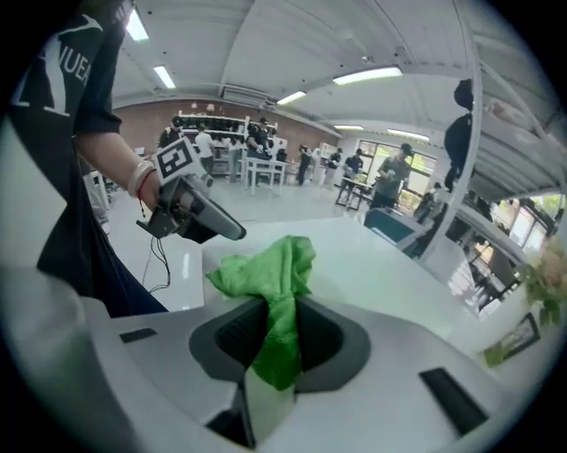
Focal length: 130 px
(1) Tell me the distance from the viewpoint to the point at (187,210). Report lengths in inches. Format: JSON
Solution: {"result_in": 6.7}
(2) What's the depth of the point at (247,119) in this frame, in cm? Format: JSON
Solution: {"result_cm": 328.7}
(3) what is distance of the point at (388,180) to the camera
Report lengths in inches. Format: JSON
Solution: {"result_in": 68.6}
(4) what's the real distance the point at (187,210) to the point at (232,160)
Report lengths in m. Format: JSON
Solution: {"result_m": 4.131}
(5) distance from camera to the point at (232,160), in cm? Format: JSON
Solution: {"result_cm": 351.6}
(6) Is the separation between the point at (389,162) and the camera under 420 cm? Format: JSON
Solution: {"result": true}
